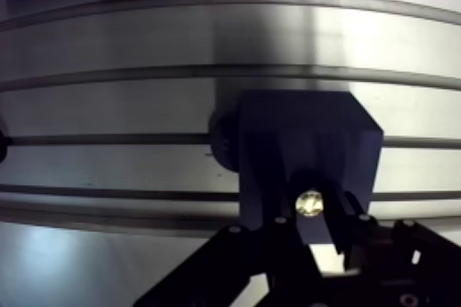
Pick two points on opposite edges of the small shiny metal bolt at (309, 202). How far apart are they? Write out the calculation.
Actual size ~ 1.5 cm
Edge pixels: (309, 190), (309, 217)
Size in pixels = 217 - 190 = 27 px
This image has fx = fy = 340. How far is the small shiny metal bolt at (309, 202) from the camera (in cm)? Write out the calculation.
Distance = focal length * actual size / size in pixels = 340 * 1.5 / 27 = 18.9 cm
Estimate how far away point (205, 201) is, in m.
0.272
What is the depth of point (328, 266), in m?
0.291
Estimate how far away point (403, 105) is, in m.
0.228
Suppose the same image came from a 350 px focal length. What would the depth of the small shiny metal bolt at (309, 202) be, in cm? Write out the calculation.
Distance = focal length * actual size / size in pixels = 350 * 1.5 / 27 = 19.4 cm
